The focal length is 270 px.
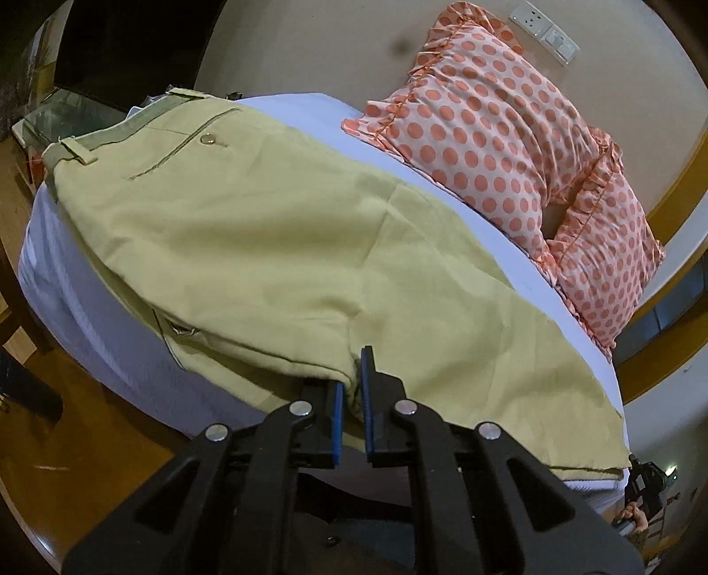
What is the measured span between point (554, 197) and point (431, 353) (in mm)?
624

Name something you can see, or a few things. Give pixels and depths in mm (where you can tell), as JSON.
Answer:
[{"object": "khaki pants", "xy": [282, 248], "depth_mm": 145}, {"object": "pillows", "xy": [499, 132], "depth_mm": 391}, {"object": "white bed", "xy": [88, 319]}]

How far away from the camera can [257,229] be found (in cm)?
13.6

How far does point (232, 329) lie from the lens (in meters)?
0.099

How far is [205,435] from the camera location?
61mm

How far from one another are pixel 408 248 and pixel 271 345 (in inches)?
5.83

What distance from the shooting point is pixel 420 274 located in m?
0.207

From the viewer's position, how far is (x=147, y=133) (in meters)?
0.138

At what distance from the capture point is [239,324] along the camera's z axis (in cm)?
10.2

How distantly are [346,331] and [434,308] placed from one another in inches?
3.33

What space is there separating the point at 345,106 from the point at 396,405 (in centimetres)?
59.2

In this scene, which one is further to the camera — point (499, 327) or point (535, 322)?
point (535, 322)

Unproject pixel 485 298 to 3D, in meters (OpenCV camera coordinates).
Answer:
(0.123, 0.009, 0.231)

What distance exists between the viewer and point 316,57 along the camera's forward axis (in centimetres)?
47.5

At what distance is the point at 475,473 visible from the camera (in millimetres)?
56

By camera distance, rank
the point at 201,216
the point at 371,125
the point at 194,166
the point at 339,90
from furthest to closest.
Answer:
the point at 339,90
the point at 371,125
the point at 194,166
the point at 201,216

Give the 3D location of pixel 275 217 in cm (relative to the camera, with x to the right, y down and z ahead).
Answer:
(-4.3, -4.0, 14.4)

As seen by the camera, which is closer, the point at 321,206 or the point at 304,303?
the point at 304,303
